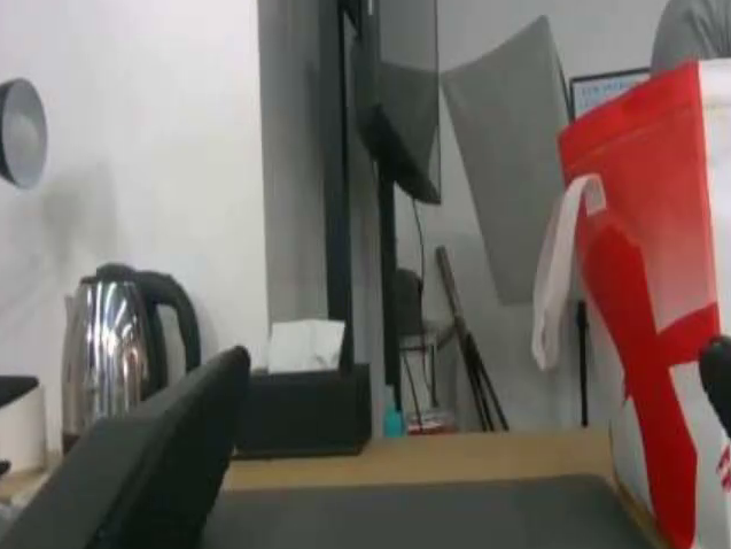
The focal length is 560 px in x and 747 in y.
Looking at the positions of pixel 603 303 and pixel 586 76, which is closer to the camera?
pixel 603 303

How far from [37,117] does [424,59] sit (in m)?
0.84

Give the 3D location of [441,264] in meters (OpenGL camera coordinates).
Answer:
(0.410, 0.036, -2.960)

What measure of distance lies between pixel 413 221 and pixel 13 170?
2334 mm

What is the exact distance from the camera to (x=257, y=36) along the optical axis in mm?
989

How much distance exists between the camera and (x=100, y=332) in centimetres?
89.0

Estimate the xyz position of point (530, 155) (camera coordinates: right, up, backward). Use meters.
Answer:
(0.519, 0.278, -1.717)

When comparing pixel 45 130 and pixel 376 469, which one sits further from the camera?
pixel 45 130

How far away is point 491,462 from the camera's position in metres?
0.75

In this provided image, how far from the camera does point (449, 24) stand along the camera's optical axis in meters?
3.08

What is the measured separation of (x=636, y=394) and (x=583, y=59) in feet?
8.91

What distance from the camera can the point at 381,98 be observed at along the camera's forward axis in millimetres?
889

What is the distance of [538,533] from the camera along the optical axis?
1.657 ft

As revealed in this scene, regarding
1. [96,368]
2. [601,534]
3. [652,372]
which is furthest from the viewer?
[96,368]

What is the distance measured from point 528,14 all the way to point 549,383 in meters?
1.53

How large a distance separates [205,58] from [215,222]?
21.2 cm

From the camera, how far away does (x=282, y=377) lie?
0.86 meters

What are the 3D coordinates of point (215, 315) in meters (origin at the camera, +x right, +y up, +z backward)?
(-0.255, -0.054, -1.005)

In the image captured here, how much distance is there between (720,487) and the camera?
0.34 meters

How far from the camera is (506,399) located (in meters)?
3.21

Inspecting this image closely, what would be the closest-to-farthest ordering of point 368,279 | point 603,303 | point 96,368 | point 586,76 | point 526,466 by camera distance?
1. point 603,303
2. point 526,466
3. point 96,368
4. point 368,279
5. point 586,76

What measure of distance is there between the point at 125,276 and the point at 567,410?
2708mm

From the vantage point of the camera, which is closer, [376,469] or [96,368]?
[376,469]
